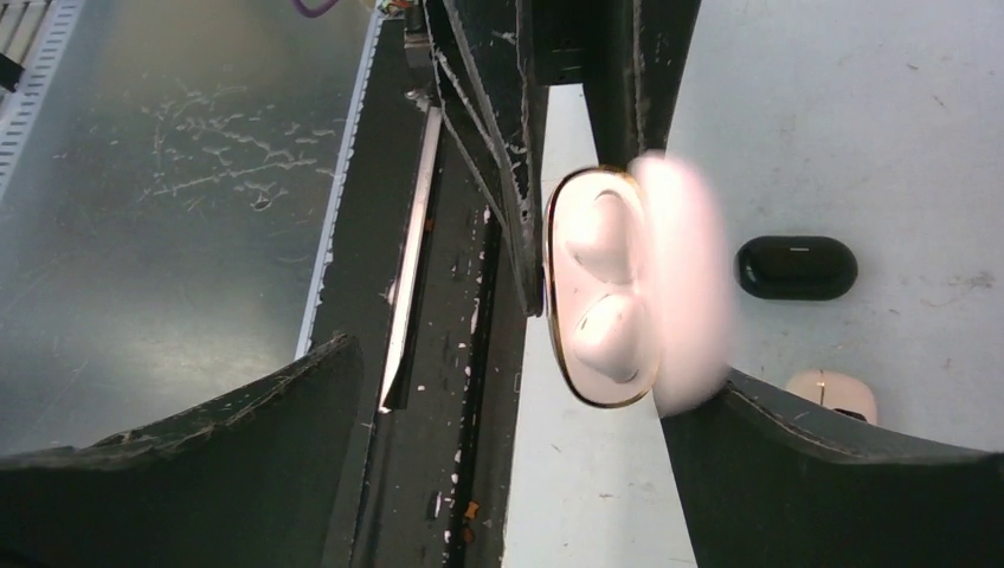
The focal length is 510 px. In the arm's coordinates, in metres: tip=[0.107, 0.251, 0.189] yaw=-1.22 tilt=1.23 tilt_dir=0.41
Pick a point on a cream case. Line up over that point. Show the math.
Cream case: at (835, 394)
Where the gripper would land: (558, 409)
Error right in the picture ≈ 0.151 m
Error up in the picture ≈ 0.001 m
Picture right, in the arm's axes = (cos(yaw), sin(yaw)) = (cos(-1.22), sin(-1.22)) = (0.344, -0.939)
Picture up, in the arm's axes = (-sin(yaw), cos(yaw)) = (0.939, 0.344)
Move = error right × picture right + error up × picture up = 0.151 × (0.344, -0.939) + 0.001 × (0.939, 0.344) = (0.053, -0.141) m
Target = tip + move = (0.107, 0.251) + (0.053, -0.141) = (0.160, 0.110) m
Length of the move = √(0.053² + (-0.141)²) = 0.151 m
Already lined up (within 0.02 m)? 0.151 ≥ 0.02, so no
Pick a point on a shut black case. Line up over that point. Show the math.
Shut black case: at (797, 266)
Where the gripper would land: (558, 409)
Error right in the picture ≈ 0.144 m
Error up in the picture ≈ 0.075 m
Picture right, in the arm's axes = (cos(yaw), sin(yaw)) = (cos(-1.22), sin(-1.22)) = (0.344, -0.939)
Picture up, in the arm's axes = (-sin(yaw), cos(yaw)) = (0.939, 0.344)
Move = error right × picture right + error up × picture up = 0.144 × (0.344, -0.939) + 0.075 × (0.939, 0.344) = (0.120, -0.109) m
Target = tip + move = (0.107, 0.251) + (0.120, -0.109) = (0.227, 0.142) m
Length of the move = √(0.120² + (-0.109)²) = 0.162 m
Already lined up (within 0.02 m)? 0.162 ≥ 0.02, so no
